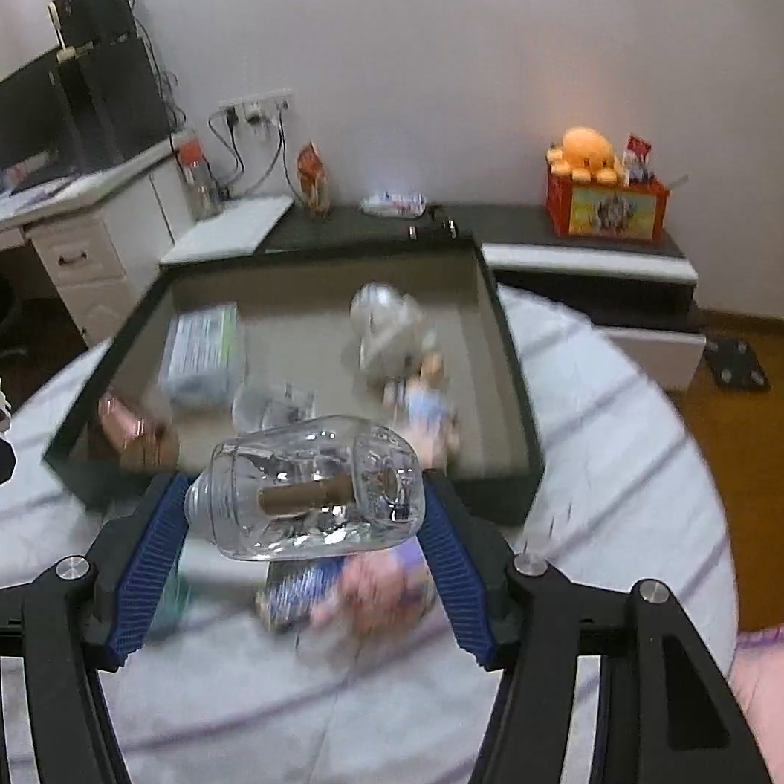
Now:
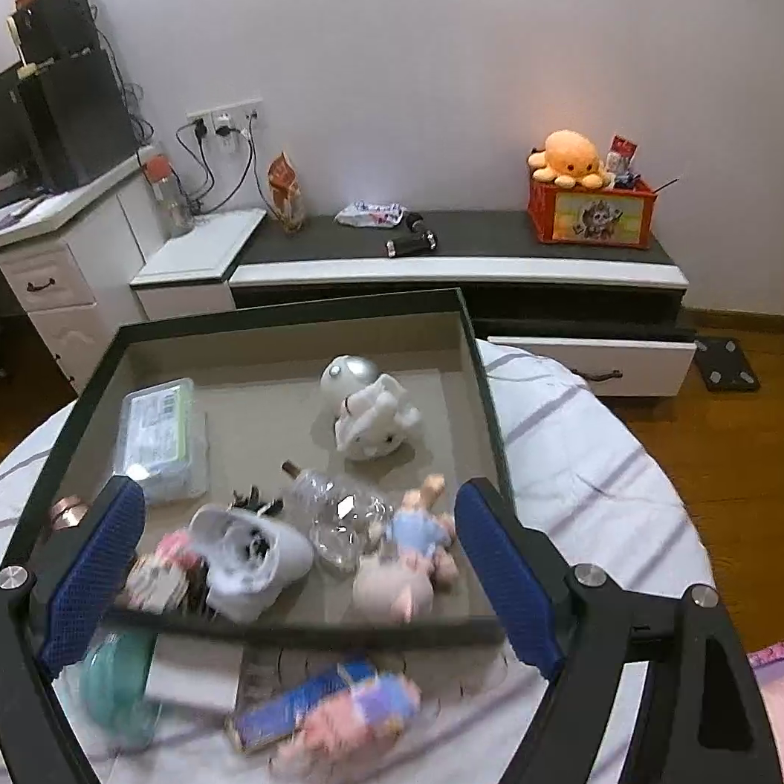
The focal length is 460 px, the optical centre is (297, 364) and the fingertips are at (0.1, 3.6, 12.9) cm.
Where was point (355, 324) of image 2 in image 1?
[382, 264]
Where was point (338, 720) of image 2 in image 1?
[372, 565]
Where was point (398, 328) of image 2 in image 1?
[420, 269]
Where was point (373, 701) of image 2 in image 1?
[405, 548]
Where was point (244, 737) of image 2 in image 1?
[275, 609]
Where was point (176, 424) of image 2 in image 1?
[220, 341]
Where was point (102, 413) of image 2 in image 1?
[148, 335]
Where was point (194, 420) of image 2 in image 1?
[236, 339]
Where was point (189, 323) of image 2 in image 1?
[231, 263]
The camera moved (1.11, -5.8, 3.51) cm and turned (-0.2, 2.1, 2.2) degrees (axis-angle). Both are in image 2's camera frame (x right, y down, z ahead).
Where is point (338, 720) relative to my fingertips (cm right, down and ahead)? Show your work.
Match in image 1: (372, 565)
Lens distortion: too large to triangulate
Depth: about 13.8 cm
Right of the camera: about 1.6 cm
Down from the camera: about 13.8 cm
From the fingertips = (right, down, depth) - fingertips = (1.6, 13.8, 13.8) - (0.1, 3.6, 12.9) = (1.5, 10.2, 0.9) cm
If I closed now, would that point be between the fingertips? no
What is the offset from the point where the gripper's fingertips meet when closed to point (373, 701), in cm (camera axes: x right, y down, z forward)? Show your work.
Match in image 1: (405, 548)
Lens distortion: too large to triangulate
Depth: about 14.2 cm
Right of the camera: about 3.0 cm
Down from the camera: about 13.2 cm
From the fingertips = (right, down, depth) - fingertips = (3.0, 13.2, 14.2) - (0.1, 3.6, 12.9) = (2.9, 9.6, 1.3) cm
If I closed now, would that point be between the fingertips? no
